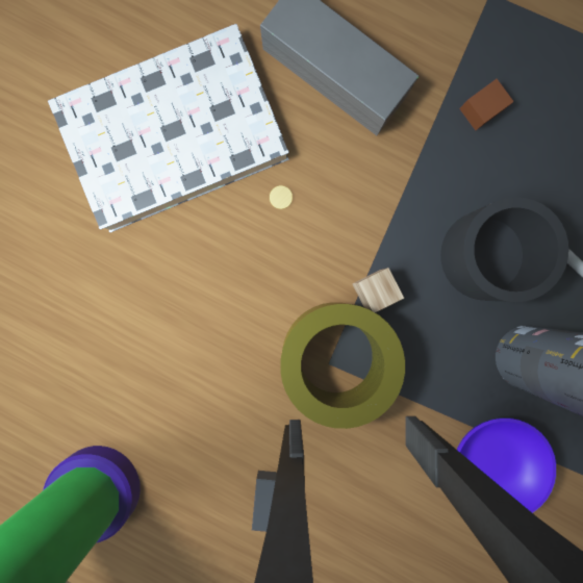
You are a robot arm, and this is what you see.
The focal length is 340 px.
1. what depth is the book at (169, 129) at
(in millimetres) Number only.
339
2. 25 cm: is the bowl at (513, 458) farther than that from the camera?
yes
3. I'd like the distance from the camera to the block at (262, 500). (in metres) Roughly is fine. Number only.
0.34
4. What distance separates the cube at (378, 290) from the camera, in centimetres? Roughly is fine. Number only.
32
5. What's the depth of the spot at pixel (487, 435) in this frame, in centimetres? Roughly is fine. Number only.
35
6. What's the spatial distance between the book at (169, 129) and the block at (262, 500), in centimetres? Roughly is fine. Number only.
38
